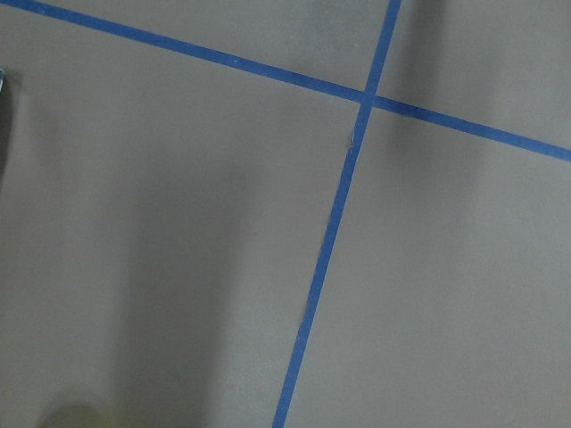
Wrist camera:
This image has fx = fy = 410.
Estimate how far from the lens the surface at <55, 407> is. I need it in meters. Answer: I'd say 0.353 m.
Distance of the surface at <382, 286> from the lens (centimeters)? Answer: Looks like 35.8 cm.
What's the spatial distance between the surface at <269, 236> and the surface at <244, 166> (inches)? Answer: About 2.5 in apart.
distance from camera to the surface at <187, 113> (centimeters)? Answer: 35.4 cm from the camera.
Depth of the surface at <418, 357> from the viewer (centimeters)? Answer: That's 35.9 cm.
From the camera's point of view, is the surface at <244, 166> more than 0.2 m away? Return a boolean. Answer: True
